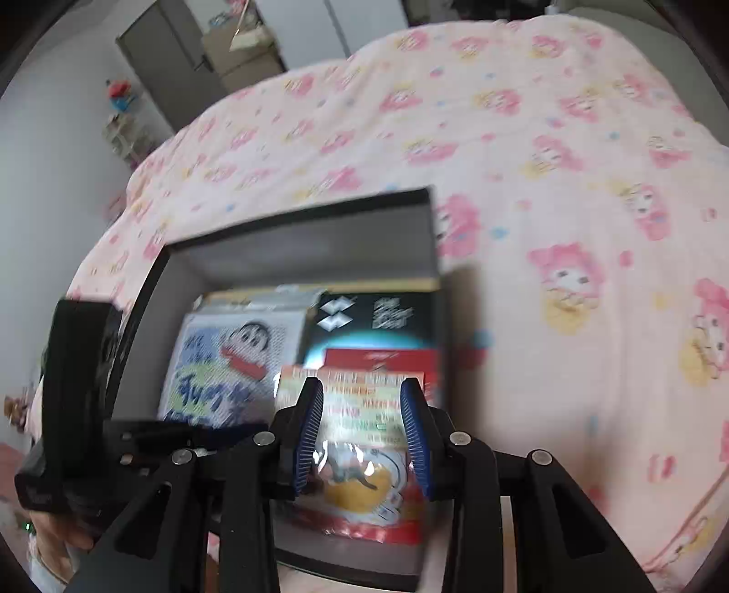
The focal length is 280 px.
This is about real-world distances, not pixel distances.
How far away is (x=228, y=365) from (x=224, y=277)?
0.12 meters

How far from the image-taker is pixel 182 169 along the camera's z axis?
641mm

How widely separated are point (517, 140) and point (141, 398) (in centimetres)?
58.3

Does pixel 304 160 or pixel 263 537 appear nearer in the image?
pixel 263 537

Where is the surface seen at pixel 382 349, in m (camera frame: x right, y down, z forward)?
(0.016, 0.027, 0.203)

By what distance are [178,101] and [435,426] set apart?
311.5cm

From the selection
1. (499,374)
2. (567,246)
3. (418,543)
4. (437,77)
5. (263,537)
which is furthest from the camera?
(437,77)

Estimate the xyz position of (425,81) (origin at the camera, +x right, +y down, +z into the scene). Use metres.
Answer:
(0.134, -0.481, 0.433)

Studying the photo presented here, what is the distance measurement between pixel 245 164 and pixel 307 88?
0.28 m

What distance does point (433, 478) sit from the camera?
0.06 meters

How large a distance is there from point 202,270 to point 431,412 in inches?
12.17

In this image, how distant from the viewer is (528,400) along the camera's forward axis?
168 millimetres

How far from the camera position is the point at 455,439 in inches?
2.89

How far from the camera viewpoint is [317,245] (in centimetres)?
24.5

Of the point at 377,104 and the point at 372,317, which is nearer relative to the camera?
the point at 372,317

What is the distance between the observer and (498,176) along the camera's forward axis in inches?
11.63

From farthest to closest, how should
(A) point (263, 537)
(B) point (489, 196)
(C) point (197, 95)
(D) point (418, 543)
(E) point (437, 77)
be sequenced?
(C) point (197, 95) > (E) point (437, 77) > (B) point (489, 196) > (D) point (418, 543) > (A) point (263, 537)

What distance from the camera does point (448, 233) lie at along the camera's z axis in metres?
0.27

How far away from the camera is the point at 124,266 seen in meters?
0.47

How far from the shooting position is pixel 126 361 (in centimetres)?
21.1

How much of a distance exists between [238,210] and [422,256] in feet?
1.01

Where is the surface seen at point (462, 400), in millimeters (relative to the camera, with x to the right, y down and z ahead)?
(74, 65, 189)

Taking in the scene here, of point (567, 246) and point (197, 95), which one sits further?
point (197, 95)
